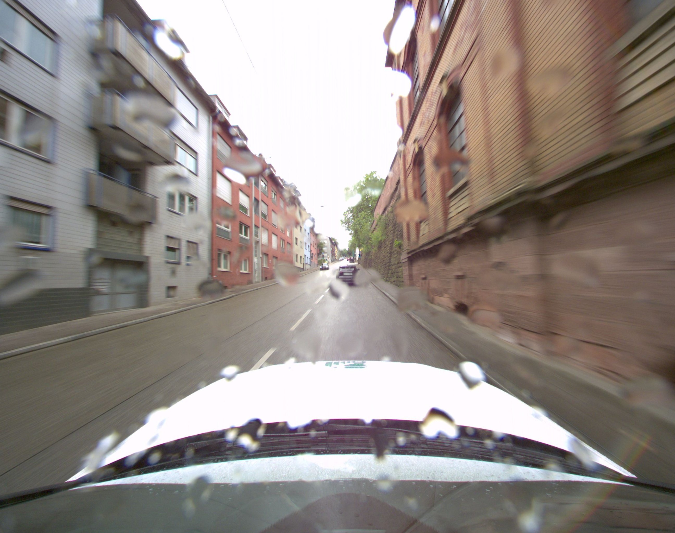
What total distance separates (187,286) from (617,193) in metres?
16.2

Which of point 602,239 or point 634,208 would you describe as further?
point 602,239

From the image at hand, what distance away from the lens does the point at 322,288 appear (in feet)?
58.0

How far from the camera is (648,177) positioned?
2.53 meters

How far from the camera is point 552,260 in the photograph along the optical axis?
378cm

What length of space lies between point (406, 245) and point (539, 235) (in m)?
8.55

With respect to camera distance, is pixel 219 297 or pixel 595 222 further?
pixel 219 297

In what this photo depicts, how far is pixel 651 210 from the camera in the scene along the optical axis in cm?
254

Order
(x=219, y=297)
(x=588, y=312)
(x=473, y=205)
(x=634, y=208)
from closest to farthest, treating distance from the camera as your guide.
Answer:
(x=634, y=208), (x=588, y=312), (x=473, y=205), (x=219, y=297)

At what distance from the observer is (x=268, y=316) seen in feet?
26.9

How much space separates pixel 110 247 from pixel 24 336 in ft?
13.6

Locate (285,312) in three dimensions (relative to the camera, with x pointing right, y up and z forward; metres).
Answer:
(-1.98, -1.64, 8.73)

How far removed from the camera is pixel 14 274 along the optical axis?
266 inches

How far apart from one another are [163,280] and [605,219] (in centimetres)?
1499

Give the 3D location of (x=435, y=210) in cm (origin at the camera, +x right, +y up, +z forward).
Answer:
(315, 182, 858)

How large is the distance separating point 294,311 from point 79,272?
7213 mm

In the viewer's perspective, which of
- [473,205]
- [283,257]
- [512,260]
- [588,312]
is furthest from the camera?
[283,257]

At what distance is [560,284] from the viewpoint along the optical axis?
3655 millimetres

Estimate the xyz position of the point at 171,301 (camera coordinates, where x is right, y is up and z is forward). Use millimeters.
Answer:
(-8545, -1795, 12666)

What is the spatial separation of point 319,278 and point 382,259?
8.11 metres

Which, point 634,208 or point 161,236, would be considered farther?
point 161,236

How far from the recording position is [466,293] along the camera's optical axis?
6.41m

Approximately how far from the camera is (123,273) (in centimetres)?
1043
